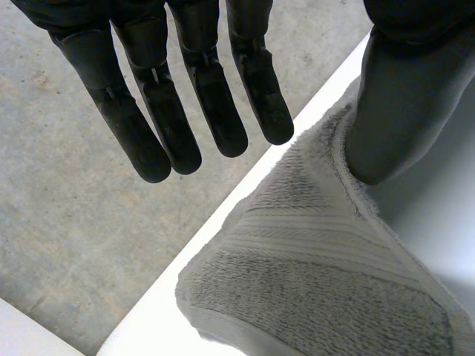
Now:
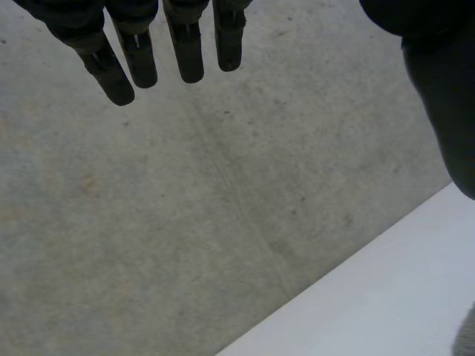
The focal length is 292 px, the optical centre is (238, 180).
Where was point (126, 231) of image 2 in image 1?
[102, 119]
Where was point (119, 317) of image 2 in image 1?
[126, 195]
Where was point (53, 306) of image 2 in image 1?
[61, 202]
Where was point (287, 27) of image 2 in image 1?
out of view
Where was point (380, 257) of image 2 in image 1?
[342, 77]
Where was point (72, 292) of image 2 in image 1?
[73, 186]
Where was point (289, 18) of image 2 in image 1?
out of view
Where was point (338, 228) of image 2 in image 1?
[300, 69]
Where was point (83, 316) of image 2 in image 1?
[93, 203]
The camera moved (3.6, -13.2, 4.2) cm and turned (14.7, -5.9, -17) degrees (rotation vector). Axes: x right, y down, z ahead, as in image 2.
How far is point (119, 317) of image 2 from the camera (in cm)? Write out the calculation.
In image 1: (126, 195)
Lens distortion: small
Corrected for the turn = (126, 195) rotated by (-14.7, 5.9, 17) degrees = (145, 240)
Shift in y = 240 - 317 = -77 px
Pixels from centre = 240 - 180 = 60 px
Depth = (focal length * move down - pixels from centre * move ahead) / shift = (292 * (-13.2) - 60 * 4.2) / (-77) = (-3854.4 - 252) / (-77) = -4106.4 / (-77) = 53.3 cm
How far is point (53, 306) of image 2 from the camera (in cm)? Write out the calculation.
In image 1: (61, 202)
Lens distortion: small
Corrected for the turn = (61, 202) rotated by (-14.7, 5.9, 17) degrees = (86, 227)
Shift in y = 227 - 306 = -79 px
Pixels from centre = 227 - 180 = 47 px
Depth = (focal length * move down - pixels from centre * move ahead) / shift = (292 * (-13.2) - 47 * 4.2) / (-79) = (-3854.4 - 197.4) / (-79) = -4051.8 / (-79) = 51.3 cm
